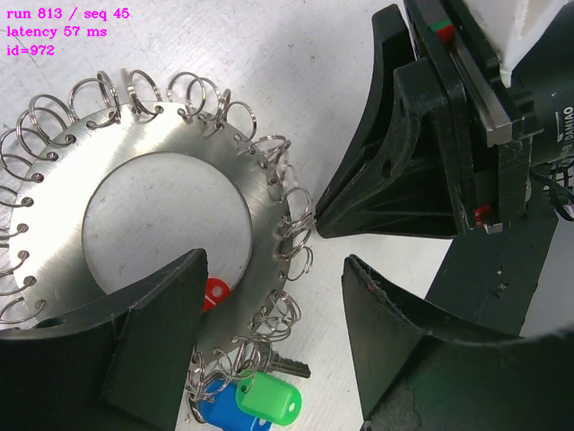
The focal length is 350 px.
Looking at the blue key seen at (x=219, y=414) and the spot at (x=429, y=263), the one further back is the spot at (x=429, y=263).
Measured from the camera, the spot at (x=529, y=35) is 10 cm away.
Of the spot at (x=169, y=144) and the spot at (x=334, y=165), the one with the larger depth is the spot at (x=334, y=165).
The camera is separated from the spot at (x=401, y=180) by 16 cm.
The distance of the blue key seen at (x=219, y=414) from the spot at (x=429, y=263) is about 19 cm.
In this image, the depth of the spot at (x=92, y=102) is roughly 17 cm.
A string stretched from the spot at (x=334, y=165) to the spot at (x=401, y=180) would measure 9 cm.
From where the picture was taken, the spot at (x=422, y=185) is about 16 cm away.
